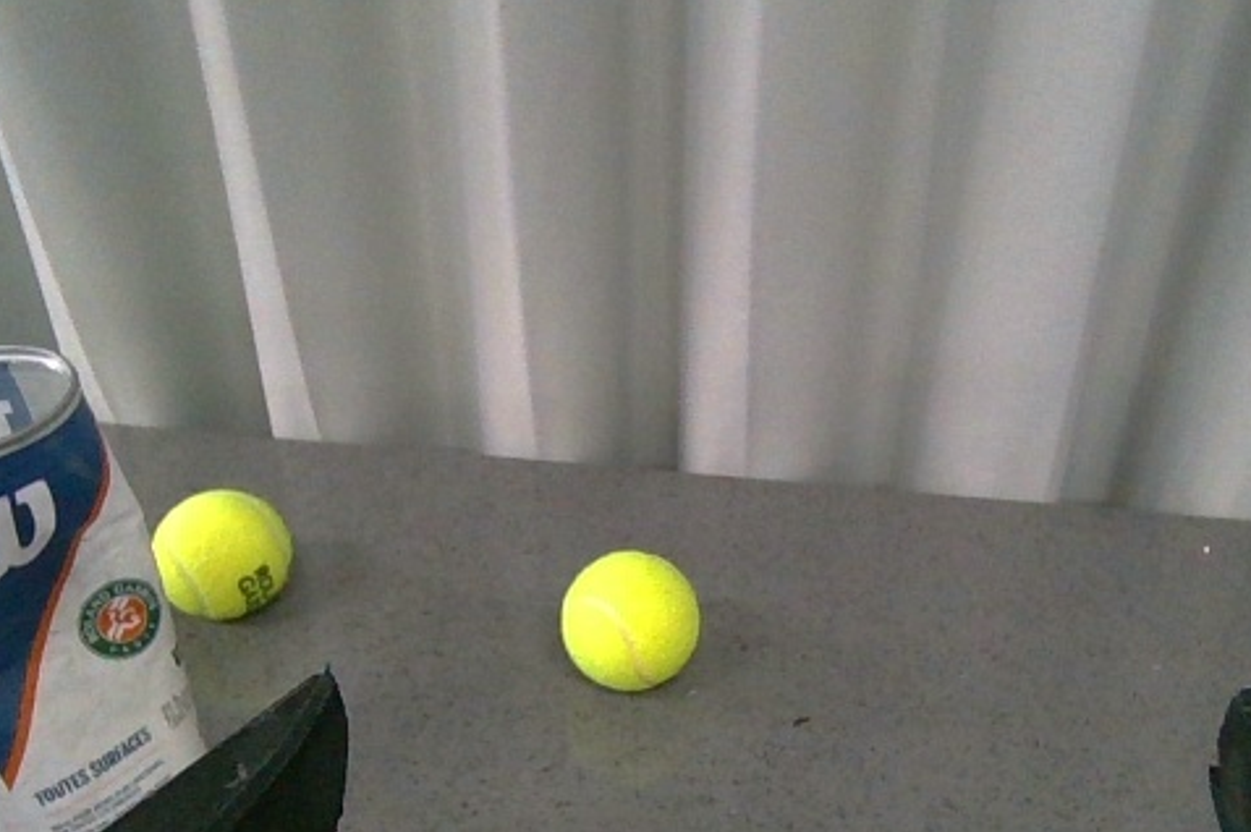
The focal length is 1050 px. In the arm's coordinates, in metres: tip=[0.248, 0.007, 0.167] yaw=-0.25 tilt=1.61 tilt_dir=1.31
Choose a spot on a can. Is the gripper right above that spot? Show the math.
Can: at (11, 597)
Going straight down, the gripper lands: below the picture
Offset right in the picture ≈ -0.200 m
Offset up in the picture ≈ 0.168 m
Picture right, in the arm's axes = (cos(yaw), sin(yaw)) = (cos(-0.25), sin(-0.25)) = (0.969, -0.247)
Picture up, in the arm's axes = (-sin(yaw), cos(yaw)) = (0.247, 0.969)
Move = offset right * picture right + offset up * picture up = -0.200 * (0.969, -0.247) + 0.168 * (0.247, 0.969) = (-0.152, 0.212) m
Goal = tip + move = (0.248, 0.007) + (-0.152, 0.212) = (0.096, 0.219) m
Length of the move = sqrt((-0.152)^2 + 0.212^2) = 0.261 m
Lined up (within 0.02 m)? 0.261 >= 0.02, so no
